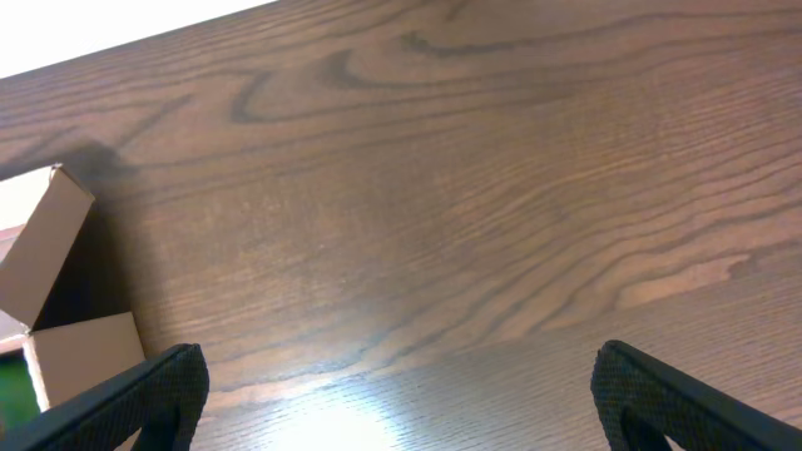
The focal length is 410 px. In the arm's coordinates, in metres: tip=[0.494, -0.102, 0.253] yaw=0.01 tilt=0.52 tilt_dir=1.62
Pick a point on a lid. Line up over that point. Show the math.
Lid: pixel (45, 202)
Going straight down, the gripper lands at: (405, 292)
Offset right in the picture ≈ -0.274 m
Offset up in the picture ≈ 0.070 m
Picture right, in the arm's axes = (cos(yaw), sin(yaw)) = (cos(0.01), sin(0.01)) = (1.000, 0.010)
Picture up, in the arm's axes = (-sin(yaw), cos(yaw)) = (-0.010, 1.000)
Move = offset right * picture right + offset up * picture up = -0.274 * (1.000, 0.010) + 0.070 * (-0.010, 1.000) = (-0.275, 0.067) m
Goal = tip + move = (0.494, -0.102) + (-0.275, 0.067) = (0.219, -0.035) m
Distance to move = sqrt((-0.275)^2 + 0.067^2) = 0.283 m
Lined up to begin with (within 0.02 m)? 0.283 >= 0.02, so no
